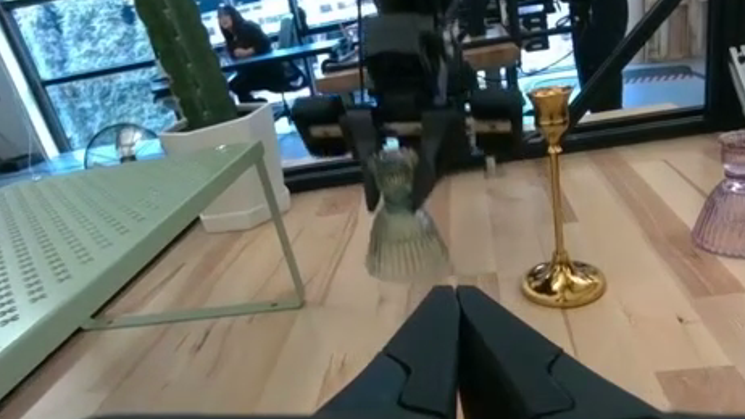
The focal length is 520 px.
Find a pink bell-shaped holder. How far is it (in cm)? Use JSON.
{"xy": [737, 231], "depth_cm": 42.7}
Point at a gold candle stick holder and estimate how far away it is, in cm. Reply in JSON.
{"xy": [565, 282], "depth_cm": 42.1}
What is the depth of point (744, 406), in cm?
29.3
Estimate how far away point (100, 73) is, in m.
4.586
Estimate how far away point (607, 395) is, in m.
0.062
